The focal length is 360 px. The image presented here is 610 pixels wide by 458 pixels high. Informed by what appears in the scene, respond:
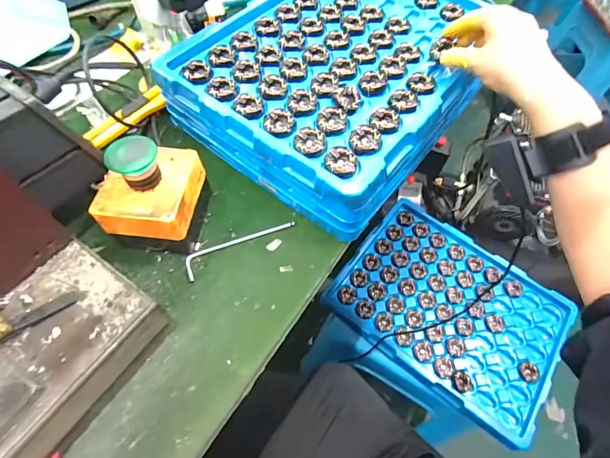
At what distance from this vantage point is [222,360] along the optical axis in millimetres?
319

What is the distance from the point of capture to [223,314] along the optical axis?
33.9 centimetres

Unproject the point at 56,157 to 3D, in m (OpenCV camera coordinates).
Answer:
(-0.194, -0.056, 0.297)

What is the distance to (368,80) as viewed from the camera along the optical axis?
0.39 metres

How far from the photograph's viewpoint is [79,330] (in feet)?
0.92

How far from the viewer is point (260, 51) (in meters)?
0.42

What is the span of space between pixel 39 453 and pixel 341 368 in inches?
12.19

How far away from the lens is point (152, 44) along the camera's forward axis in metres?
0.50

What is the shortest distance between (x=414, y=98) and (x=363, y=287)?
358 millimetres

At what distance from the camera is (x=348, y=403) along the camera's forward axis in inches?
17.34

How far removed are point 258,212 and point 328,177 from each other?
0.329 ft

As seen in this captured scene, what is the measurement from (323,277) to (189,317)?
0.415 feet

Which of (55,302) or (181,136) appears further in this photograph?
(181,136)

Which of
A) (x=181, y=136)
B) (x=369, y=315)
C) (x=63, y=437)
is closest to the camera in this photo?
(x=63, y=437)

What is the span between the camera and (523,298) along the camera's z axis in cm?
63.7

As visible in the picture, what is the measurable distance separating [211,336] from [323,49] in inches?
13.13

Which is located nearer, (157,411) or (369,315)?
(157,411)

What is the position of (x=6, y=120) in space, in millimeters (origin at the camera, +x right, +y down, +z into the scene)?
(-198, -73, 253)

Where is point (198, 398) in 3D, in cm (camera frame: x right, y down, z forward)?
(-8.4, 13.5, 30.5)

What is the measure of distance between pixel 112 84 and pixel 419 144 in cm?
38.6

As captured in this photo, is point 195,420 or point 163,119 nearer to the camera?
point 195,420

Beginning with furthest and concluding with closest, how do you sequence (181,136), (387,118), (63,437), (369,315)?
1. (369,315)
2. (181,136)
3. (387,118)
4. (63,437)

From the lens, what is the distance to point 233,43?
16.61 inches
